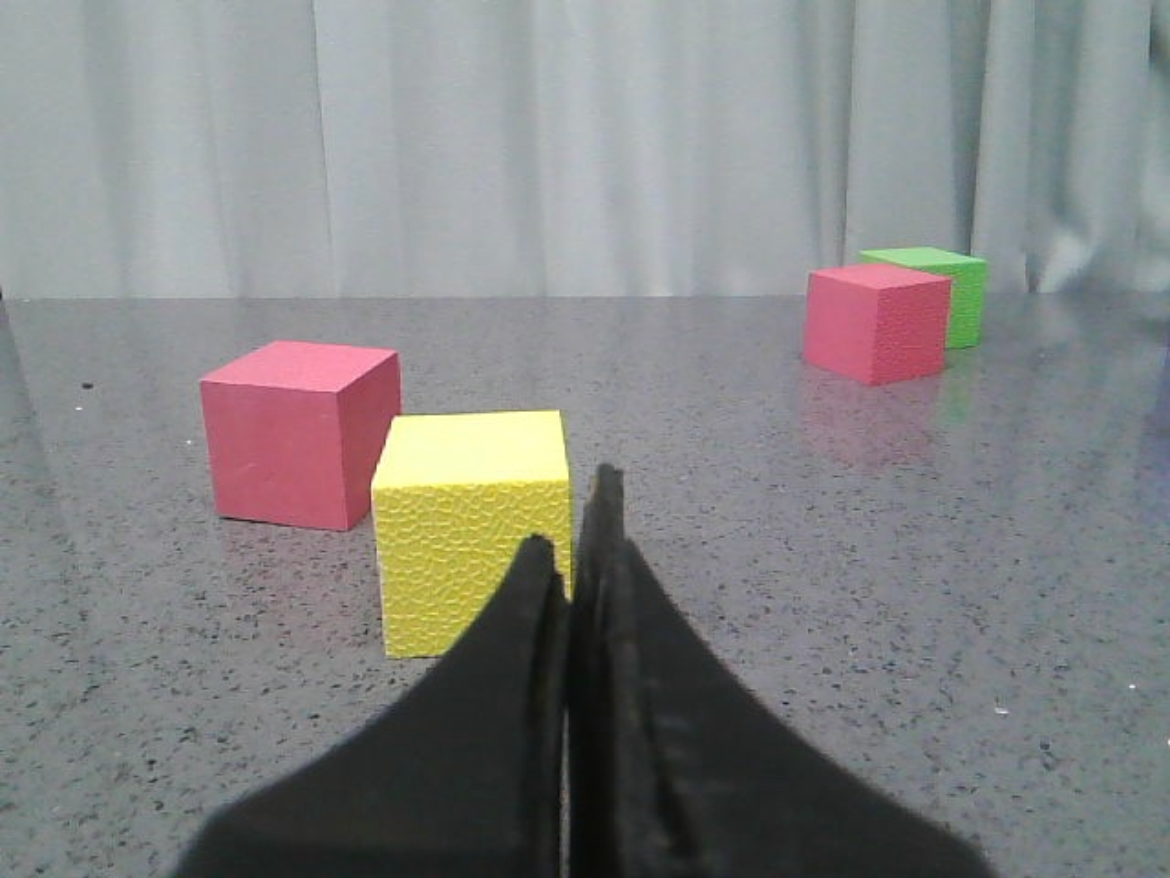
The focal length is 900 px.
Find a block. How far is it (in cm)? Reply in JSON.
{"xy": [298, 412], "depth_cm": 35.3}
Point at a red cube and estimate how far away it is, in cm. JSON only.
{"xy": [874, 321], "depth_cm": 52.8}
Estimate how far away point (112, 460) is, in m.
0.443
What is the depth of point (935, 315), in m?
0.546
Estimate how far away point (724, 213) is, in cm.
75.5
